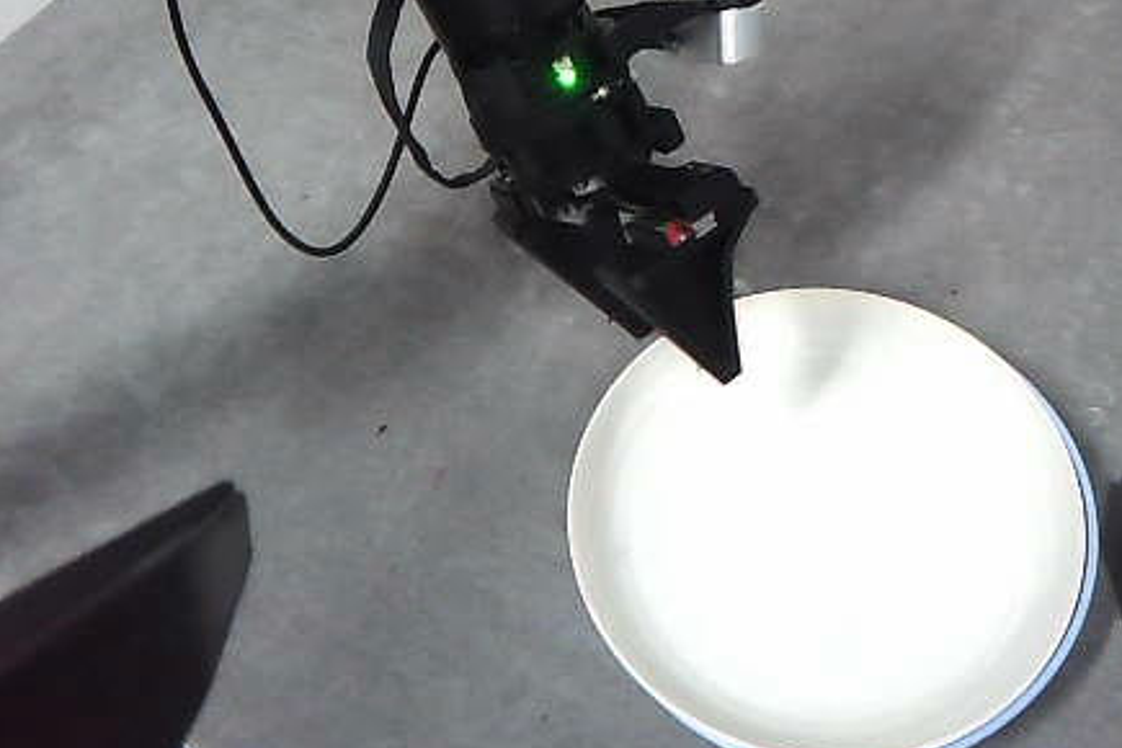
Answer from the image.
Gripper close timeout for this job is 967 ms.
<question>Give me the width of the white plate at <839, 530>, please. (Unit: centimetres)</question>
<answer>Probably around 21.5 centimeters.</answer>
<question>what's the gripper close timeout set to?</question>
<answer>967 ms</answer>
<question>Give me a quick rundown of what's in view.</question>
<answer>A black robot arm with a closed-looking gripper reaches in from the top, its tip over the rim of a round white dish with a blue outer edge. The dish sits on a grey surface and looks empty. A dark pointed finger shows at the lower left and a black cable loops down at the upper left.</answer>
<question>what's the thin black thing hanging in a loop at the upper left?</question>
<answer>A cable</answer>
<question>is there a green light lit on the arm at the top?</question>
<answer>Yes, a small green light is glowing on it.</answer>
